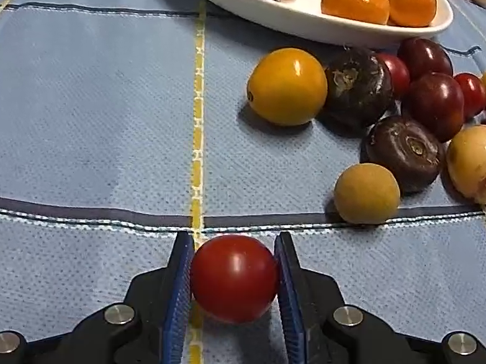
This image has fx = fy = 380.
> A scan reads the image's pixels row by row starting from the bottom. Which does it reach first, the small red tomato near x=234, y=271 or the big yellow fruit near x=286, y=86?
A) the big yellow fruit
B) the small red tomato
B
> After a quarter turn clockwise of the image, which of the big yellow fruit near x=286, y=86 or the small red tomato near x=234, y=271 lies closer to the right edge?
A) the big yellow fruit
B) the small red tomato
A
